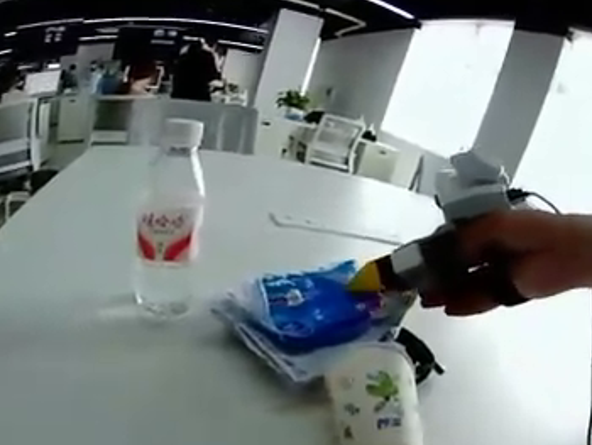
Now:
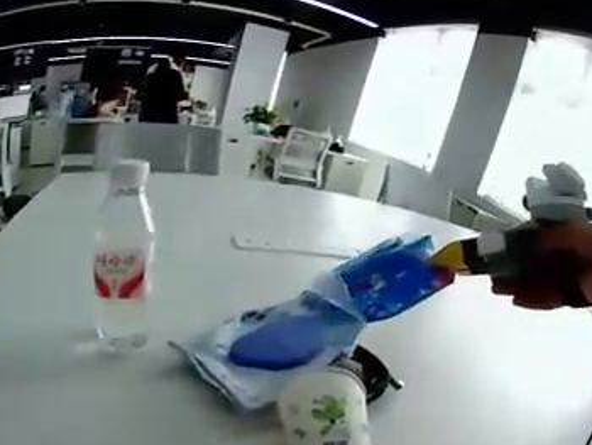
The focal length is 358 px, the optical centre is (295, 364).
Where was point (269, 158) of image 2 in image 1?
[301, 143]
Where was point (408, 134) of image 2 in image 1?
[441, 127]
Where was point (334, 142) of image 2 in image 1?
[366, 131]
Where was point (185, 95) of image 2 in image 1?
[217, 76]
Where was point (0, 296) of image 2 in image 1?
[31, 259]
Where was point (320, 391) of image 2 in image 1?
[373, 367]
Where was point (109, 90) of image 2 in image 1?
[141, 68]
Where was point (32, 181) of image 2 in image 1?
[61, 157]
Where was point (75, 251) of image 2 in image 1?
[109, 220]
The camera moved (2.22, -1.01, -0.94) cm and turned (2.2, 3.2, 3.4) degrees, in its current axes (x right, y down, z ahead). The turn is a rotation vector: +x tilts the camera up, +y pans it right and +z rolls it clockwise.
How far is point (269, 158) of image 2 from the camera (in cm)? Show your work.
Match in image 1: (301, 143)
Lens distortion: too large to triangulate
Depth by eye ≈ 316.5 cm
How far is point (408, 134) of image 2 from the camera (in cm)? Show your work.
Match in image 1: (441, 127)
Lens distortion: too large to triangulate
Depth by eye ≈ 312.0 cm
